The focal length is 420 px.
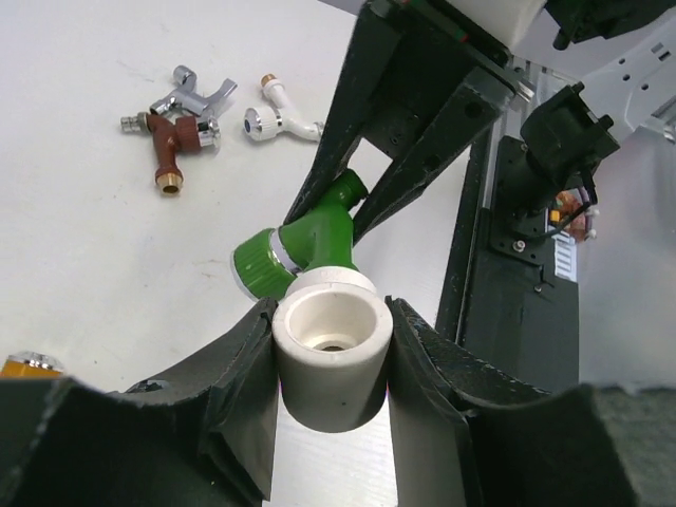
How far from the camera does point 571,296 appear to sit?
1.580ft

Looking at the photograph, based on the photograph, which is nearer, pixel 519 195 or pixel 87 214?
pixel 87 214

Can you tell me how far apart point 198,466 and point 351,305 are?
0.245 feet

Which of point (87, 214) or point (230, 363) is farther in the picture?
point (87, 214)

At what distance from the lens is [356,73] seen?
0.616 ft

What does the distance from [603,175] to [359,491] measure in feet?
1.800

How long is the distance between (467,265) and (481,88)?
13.02 inches

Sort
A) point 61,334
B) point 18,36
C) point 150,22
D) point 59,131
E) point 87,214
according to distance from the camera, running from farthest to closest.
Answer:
point 150,22 → point 18,36 → point 59,131 → point 87,214 → point 61,334

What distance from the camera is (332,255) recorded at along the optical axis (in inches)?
6.52

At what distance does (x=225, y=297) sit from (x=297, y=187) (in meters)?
0.155

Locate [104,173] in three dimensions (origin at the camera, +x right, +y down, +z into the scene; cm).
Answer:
(-24.8, -9.1, 43.1)

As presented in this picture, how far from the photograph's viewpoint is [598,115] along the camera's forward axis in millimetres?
395

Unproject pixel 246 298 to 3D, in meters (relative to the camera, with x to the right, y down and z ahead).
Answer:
(-0.090, 0.037, 0.401)

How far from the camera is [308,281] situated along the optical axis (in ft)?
0.448

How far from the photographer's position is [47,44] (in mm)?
496

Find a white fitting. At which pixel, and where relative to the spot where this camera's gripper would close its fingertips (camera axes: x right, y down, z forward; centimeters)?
(331, 375), offset (-0.1, 1.4, -3.7)

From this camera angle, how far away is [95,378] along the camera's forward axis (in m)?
0.341

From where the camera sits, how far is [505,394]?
0.066 metres
